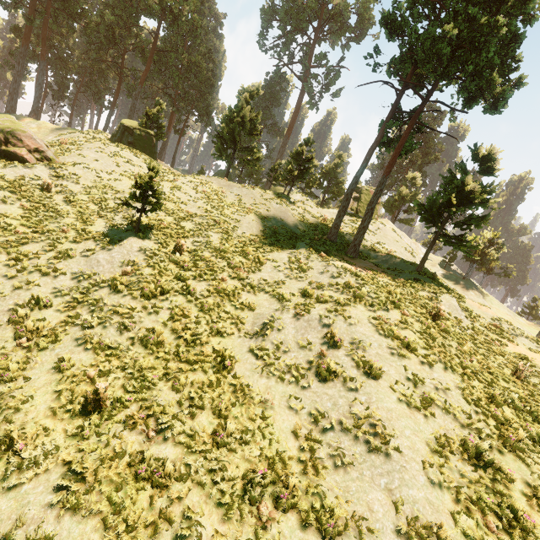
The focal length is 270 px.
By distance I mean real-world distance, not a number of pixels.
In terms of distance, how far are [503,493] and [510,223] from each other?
98079 millimetres

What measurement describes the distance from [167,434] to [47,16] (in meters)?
53.4

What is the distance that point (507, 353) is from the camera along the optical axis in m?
13.4

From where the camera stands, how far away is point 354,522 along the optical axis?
18.5 feet

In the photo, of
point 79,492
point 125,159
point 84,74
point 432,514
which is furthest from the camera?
point 84,74

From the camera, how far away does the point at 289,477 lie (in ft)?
20.3

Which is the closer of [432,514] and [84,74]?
[432,514]

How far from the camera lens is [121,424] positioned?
6777 mm

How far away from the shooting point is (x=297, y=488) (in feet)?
19.8

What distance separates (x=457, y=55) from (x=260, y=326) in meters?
18.9

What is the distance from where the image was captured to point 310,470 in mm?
6301

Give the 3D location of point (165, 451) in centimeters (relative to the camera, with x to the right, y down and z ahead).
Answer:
(-242, 422, 626)

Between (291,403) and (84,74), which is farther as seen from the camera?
(84,74)

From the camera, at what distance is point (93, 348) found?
28.6 feet

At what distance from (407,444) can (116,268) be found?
12376 mm

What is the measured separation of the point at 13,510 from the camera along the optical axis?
16.5 feet

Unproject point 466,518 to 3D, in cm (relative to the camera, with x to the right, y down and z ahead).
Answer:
(435, 550, 598)

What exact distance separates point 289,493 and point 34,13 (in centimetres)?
6142

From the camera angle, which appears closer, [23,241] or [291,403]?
[291,403]

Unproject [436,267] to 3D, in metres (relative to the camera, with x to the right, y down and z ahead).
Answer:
(23.03, -0.29, 37.31)

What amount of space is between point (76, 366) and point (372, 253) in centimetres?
2115

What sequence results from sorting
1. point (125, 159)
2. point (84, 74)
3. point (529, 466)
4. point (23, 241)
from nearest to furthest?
point (529, 466) → point (23, 241) → point (125, 159) → point (84, 74)

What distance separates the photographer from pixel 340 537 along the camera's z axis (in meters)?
5.44
